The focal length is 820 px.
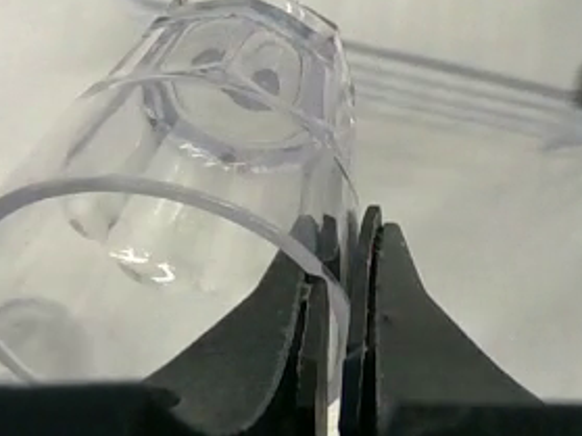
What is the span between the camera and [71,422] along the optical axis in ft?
0.129

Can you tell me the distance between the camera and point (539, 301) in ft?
1.544

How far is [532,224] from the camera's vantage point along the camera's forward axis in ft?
1.569

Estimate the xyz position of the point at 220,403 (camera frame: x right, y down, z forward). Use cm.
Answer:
(-0.6, 1.7, 7.8)

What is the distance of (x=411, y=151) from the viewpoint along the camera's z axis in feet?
1.521

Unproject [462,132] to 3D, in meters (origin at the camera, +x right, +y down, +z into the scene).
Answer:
(0.102, -0.051, 0.475)

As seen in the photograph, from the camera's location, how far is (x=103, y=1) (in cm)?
43.0

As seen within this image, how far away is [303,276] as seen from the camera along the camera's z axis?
119 millimetres

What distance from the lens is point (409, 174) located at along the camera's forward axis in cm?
46.1

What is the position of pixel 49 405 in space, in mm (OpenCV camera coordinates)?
(-11, 9, 40)

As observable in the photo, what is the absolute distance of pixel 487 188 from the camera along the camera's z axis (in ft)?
1.552

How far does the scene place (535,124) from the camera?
49.1 cm
